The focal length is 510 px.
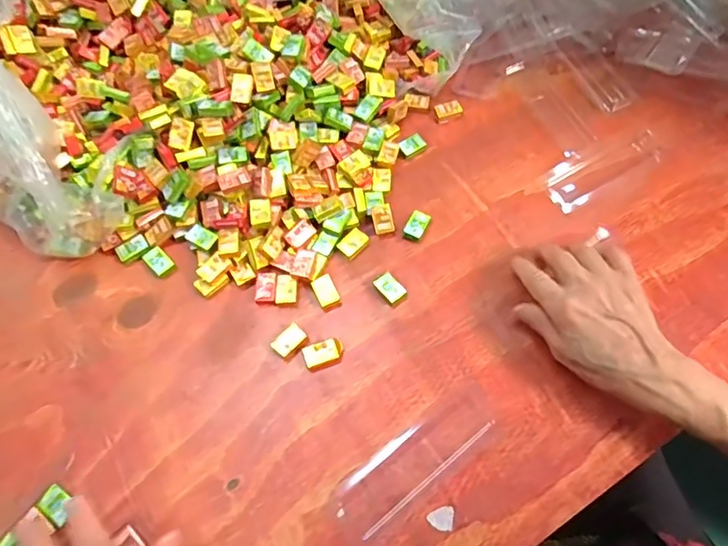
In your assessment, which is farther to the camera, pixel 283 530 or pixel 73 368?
pixel 73 368

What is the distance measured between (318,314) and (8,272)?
0.272 m

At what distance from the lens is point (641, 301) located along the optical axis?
0.356 metres

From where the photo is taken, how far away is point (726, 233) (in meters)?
0.435

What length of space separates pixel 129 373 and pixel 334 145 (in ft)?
0.854

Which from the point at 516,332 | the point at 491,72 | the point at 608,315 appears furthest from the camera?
the point at 491,72

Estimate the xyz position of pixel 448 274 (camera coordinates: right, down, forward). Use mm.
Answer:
(73, 1, 433)

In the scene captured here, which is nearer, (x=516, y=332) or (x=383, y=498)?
(x=383, y=498)

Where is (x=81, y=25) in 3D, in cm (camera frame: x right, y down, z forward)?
(-28.0, -24.7, 53.7)

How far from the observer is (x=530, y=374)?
1.279 ft

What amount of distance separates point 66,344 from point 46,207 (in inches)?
4.29

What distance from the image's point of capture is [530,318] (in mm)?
388

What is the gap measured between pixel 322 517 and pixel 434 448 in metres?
0.091

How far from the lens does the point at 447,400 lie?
0.389m

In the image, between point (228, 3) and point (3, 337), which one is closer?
point (3, 337)

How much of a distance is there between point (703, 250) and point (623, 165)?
0.105 m

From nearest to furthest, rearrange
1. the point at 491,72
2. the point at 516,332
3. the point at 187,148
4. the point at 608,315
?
the point at 608,315 → the point at 516,332 → the point at 187,148 → the point at 491,72

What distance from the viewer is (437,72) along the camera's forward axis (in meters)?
0.519

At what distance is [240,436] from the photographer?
15.29 inches

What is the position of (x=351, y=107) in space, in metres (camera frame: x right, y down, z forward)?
(-0.011, -0.163, 0.507)

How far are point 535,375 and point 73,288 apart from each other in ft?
1.273

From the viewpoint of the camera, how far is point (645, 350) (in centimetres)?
33.4

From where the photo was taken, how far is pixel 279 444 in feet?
1.259
